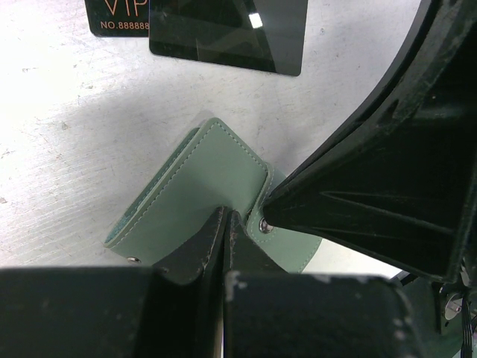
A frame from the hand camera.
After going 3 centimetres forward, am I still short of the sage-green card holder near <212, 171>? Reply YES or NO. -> NO
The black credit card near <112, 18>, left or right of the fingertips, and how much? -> 4.9 centimetres left, more or less.
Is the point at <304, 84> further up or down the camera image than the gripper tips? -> The point at <304, 84> is further up in the camera image.
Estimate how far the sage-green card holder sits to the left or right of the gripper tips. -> I'd say 0.7 centimetres left.
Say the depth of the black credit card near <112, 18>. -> Around 12.4 centimetres.
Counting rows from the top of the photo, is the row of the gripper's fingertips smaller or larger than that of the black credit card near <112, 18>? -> The row number is larger for the gripper's fingertips.
